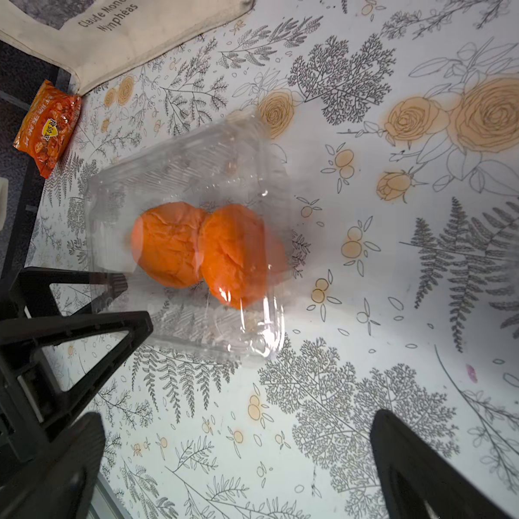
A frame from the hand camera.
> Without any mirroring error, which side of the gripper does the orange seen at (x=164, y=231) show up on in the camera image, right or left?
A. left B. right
A.
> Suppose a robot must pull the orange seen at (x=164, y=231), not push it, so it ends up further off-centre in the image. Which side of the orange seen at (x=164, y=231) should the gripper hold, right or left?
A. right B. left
B.
